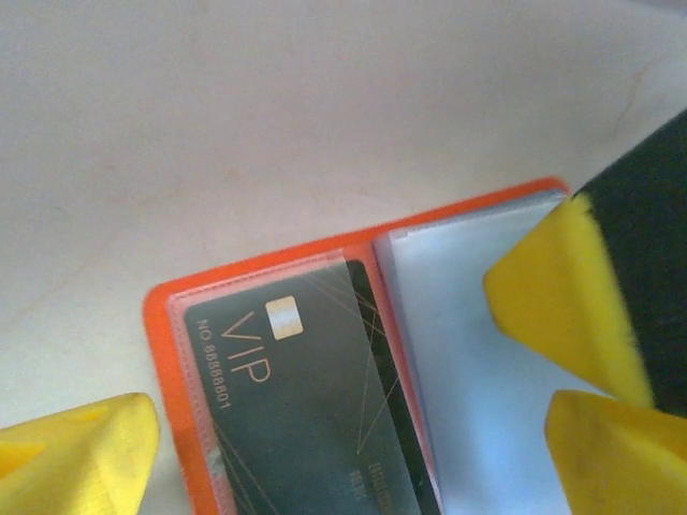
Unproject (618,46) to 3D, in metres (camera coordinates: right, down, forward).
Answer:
(0.107, -0.082, 0.162)

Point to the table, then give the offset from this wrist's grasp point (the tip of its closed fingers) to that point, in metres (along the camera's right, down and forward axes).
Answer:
(268, 108), offset (-0.027, -0.085, 0.050)

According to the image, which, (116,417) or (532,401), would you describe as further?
(532,401)

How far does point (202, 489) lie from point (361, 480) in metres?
0.047

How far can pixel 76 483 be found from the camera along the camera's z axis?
6.9 cm

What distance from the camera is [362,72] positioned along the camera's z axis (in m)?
0.149

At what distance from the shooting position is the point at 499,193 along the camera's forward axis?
14.9 centimetres

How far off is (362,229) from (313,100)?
0.048 metres

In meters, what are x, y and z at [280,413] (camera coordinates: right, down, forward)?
(-0.019, 0.047, 0.126)

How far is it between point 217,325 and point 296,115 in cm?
7.5

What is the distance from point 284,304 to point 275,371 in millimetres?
21

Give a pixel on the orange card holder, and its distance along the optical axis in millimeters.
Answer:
(162, 366), 127 millimeters

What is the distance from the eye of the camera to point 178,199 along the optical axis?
5.35 inches

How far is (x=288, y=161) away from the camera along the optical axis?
14.2 cm

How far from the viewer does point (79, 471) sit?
0.069 meters

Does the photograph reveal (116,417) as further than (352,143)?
No

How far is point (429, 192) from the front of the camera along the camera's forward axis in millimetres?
146

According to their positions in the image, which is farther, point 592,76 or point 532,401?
point 592,76

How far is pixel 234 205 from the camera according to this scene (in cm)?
13.8
